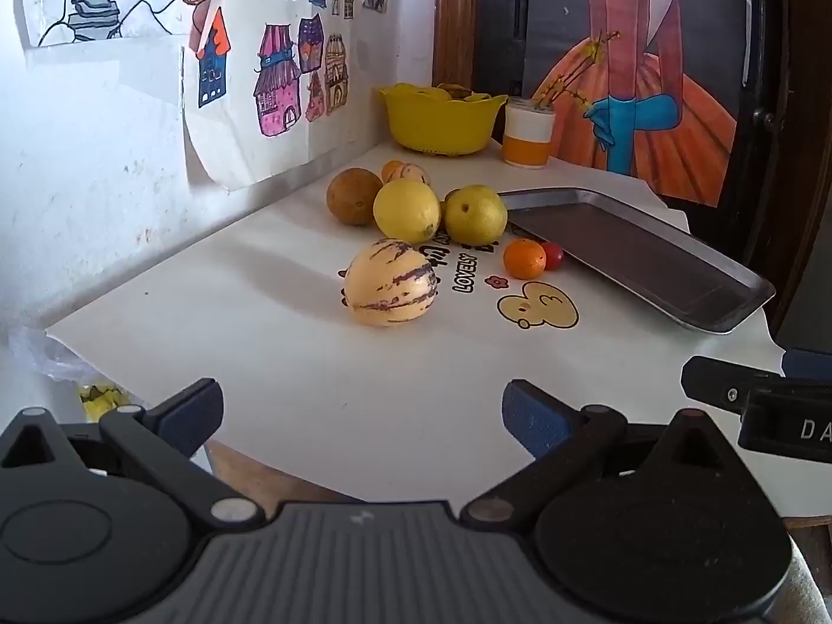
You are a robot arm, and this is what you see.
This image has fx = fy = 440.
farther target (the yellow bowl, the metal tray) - the yellow bowl
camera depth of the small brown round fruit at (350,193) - 14.8 inches
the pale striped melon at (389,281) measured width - 2.0 inches
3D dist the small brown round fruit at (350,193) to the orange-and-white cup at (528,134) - 15.2 inches
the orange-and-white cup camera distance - 24.3 inches
